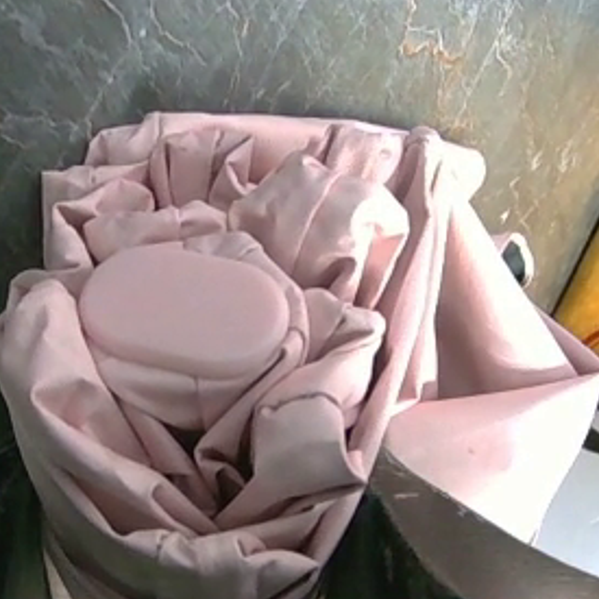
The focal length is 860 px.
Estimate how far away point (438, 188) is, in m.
0.121
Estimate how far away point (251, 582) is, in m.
0.098
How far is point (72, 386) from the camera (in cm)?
9.8
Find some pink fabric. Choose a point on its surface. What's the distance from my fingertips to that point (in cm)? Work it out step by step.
Where the fingertips would meet: pixel (190, 429), depth ~ 14.9 cm
Pink fabric: pixel (197, 493), depth ~ 10.3 cm
Forward = object depth - fingertip depth = 10.3 - 14.9 = -4.6 cm
Right of the fingertips ~ 0.1 cm
Down from the fingertips ~ 0.2 cm
Distance = sqrt(forward**2 + right**2 + down**2) = sqrt((-4.6)**2 + 0.1**2 + 0.2**2) = 4.6 cm
